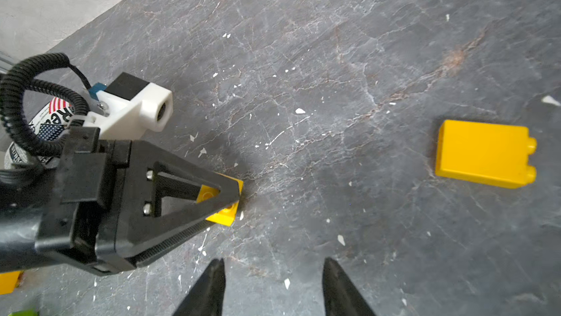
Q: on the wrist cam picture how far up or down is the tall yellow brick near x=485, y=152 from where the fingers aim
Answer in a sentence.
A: Offset is 2.4 cm up.
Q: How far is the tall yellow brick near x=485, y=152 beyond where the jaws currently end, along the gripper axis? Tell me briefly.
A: 5.3 cm more.
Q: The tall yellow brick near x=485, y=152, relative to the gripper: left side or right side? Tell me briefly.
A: Right, as far as I can tell.
